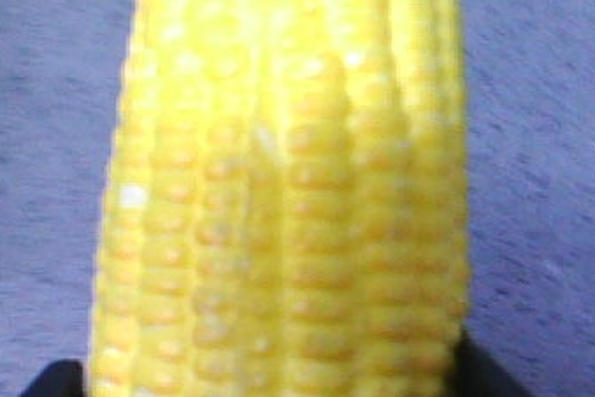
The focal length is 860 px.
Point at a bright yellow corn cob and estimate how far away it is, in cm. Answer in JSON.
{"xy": [283, 273], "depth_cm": 9.0}
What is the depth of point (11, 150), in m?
0.318
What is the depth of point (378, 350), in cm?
9.1
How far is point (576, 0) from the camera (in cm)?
33.6
